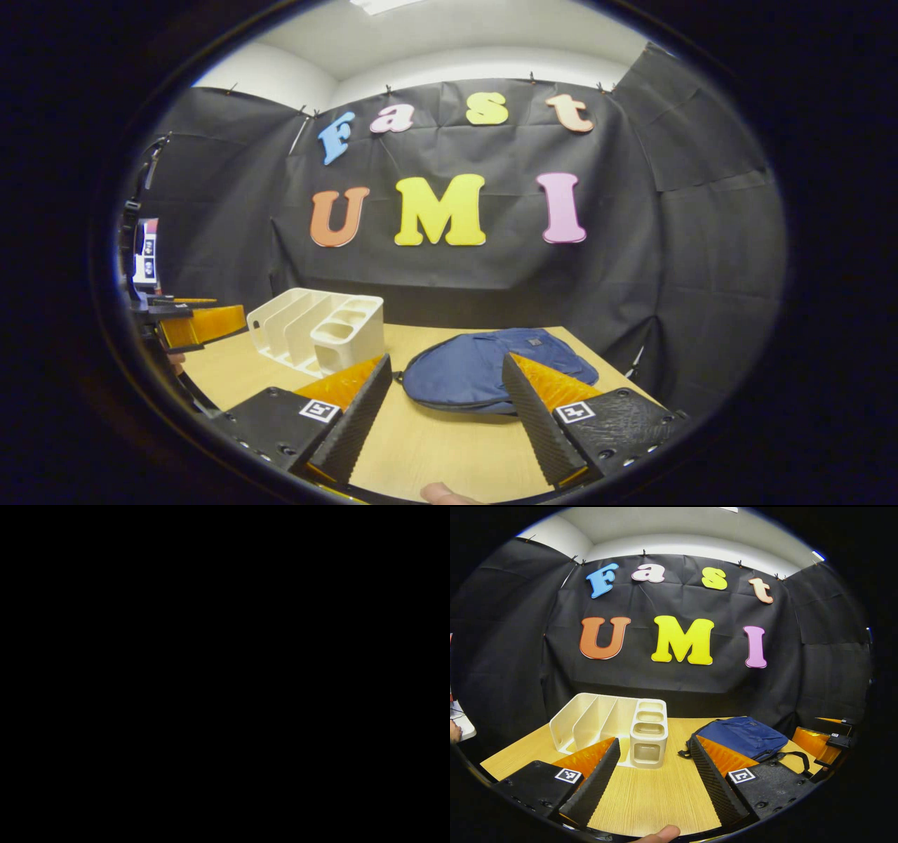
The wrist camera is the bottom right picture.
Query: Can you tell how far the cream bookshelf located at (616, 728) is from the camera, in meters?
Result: 0.504 m
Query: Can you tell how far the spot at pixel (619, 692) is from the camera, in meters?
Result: 0.780 m
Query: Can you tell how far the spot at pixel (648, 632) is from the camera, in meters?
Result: 0.806 m
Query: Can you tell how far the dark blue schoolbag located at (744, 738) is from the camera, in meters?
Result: 0.440 m
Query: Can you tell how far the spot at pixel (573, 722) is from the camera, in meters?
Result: 0.436 m
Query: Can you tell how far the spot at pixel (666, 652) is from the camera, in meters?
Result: 0.816 m
